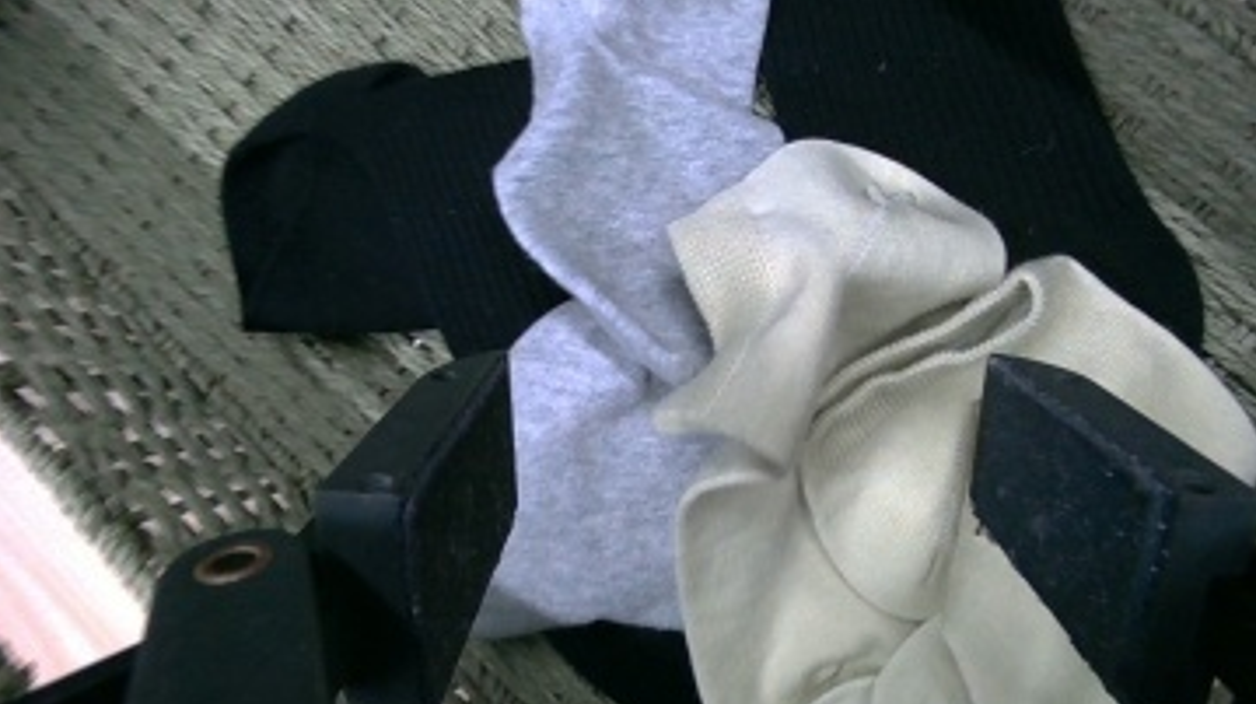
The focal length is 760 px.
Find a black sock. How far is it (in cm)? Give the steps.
Location: (376, 246)
Edge pixels: (365, 67), (403, 330)
Size in the image = sqrt((403 - 365)**2 + (330 - 67)**2) = 266 px
Physical size ~ 7.4 cm
Distance from the camera = focal length * physical size / size in the image = 760 * 7.4 / 266 = 21.1 cm
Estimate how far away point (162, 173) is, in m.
0.239
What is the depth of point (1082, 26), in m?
0.185
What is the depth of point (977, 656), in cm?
16.2
